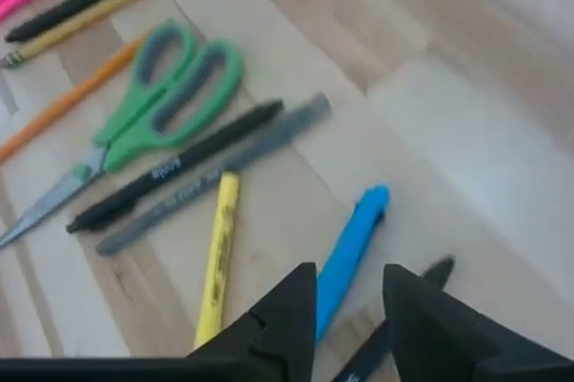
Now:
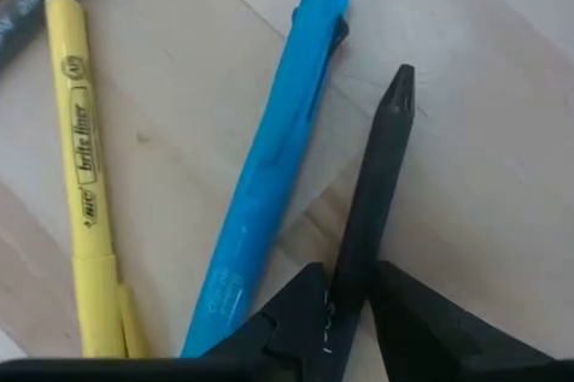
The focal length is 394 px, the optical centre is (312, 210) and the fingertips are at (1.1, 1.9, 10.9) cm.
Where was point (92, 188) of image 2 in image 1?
[220, 282]
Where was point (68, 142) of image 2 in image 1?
[214, 252]
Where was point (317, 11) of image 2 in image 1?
[371, 205]
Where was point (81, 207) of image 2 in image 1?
[212, 292]
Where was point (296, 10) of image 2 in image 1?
[357, 201]
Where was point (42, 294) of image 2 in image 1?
[167, 346]
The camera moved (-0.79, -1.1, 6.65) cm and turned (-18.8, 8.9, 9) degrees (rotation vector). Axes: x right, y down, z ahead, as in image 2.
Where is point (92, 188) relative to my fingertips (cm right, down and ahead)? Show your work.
In image 1: (220, 282)
Lens distortion: small
Without the rotation = (220, 282) rotated by (18.8, -8.9, -9) degrees = (157, 171)
Shift in x = 157 - 92 = 65 px
Pixels from centre = 157 - 312 = -155 px
Depth = (focal length * move right - pixels from centre * move ahead) / shift = (394 * (-0.79) - (-155) * 6.65) / 65 = (-311.26 - (-1030.75)) / 65 = 719.49 / 65 = 11.1 cm
Right of the camera = (x - centre x) * depth / focal length = (92 - 312) * 11.1 / 394 = -6.2 cm
Down from the camera = (y - centre y) * depth / focal length = (188 - 210) * 11.1 / 394 = -0.6 cm
Offset = (right, down, depth) - fingertips = (-6.2, -0.6, 11.1) - (1.1, 1.9, 10.9) = (-7.3, -2.5, 0.2) cm
Would the fingertips close on that exact spot? no
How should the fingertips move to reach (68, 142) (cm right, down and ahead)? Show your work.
In image 1: (214, 252)
Lens distortion: small
Without the rotation = (214, 252) rotated by (18.8, -8.9, -9) degrees = (142, 141)
Shift in x = 142 - 68 = 74 px
Pixels from centre = 142 - 312 = -170 px
Depth = (focal length * move right - pixels from centre * move ahead) / shift = (394 * (-0.79) - (-170) * 6.65) / 74 = (-311.26 - (-1130.5)) / 74 = 819.24 / 74 = 11.1 cm
Right of the camera = (x - centre x) * depth / focal length = (68 - 312) * 11.1 / 394 = -6.9 cm
Down from the camera = (y - centre y) * depth / focal length = (142 - 210) * 11.1 / 394 = -1.9 cm
Offset = (right, down, depth) - fingertips = (-6.9, -1.9, 11.1) - (1.1, 1.9, 10.9) = (-8.0, -3.8, 0.2) cm
Would the fingertips close on that exact spot? no
